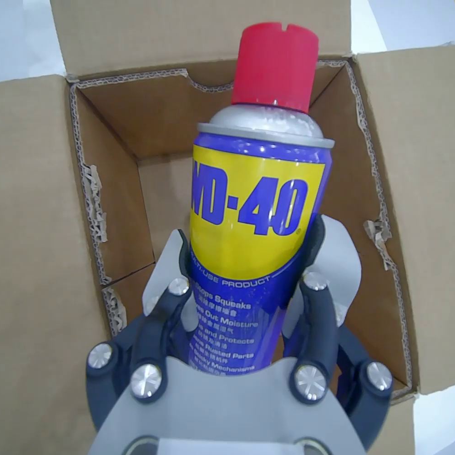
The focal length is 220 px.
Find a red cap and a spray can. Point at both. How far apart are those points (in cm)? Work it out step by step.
Red cap: at (276, 60), depth ≈ 7.7 cm
Spray can: at (262, 159), depth ≈ 7.5 cm
Gap in the image plane ≈ 3.8 cm
Depth gap = 7.7 − 7.5 = 0.2 cm
Straight-line distance = √(gap in the image plane² + depth gap²) = √(3.8² + 0.2²) = 3.8 cm
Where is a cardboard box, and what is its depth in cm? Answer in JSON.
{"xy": [72, 190], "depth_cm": 14.2}
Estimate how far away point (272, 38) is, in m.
0.075
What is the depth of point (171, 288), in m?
0.088
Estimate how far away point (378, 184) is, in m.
0.180
